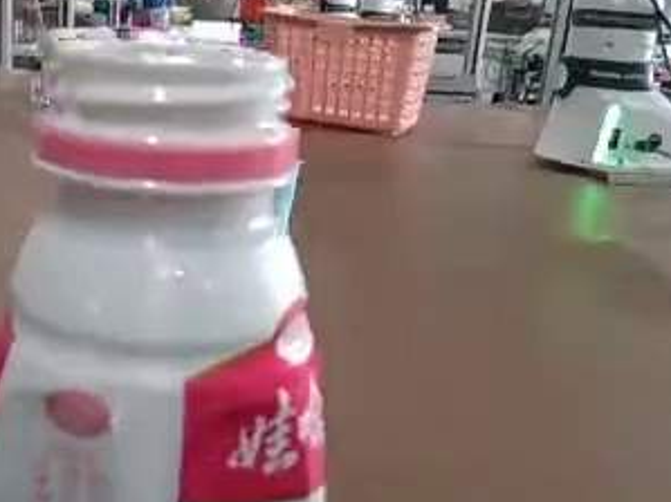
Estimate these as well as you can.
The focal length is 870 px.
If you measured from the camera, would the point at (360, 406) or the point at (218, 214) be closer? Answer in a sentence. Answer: Of the point at (360, 406) and the point at (218, 214), the camera is closer to the point at (218, 214).
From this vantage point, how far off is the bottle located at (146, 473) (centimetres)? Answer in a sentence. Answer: From the look of it, the bottle located at (146, 473) is 11.8 centimeters from the camera.
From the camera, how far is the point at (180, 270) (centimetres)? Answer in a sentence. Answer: The depth of the point at (180, 270) is 11.9 centimeters.
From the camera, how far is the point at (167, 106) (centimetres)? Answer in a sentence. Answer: The estimated depth of the point at (167, 106) from the camera is 11.6 centimeters.
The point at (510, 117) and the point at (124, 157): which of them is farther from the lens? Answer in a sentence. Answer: Given the point at (510, 117) and the point at (124, 157), the farther one from the lens is the point at (510, 117).
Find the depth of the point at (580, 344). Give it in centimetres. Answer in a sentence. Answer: From the viewpoint of this photo, the point at (580, 344) is 59.3 centimeters away.
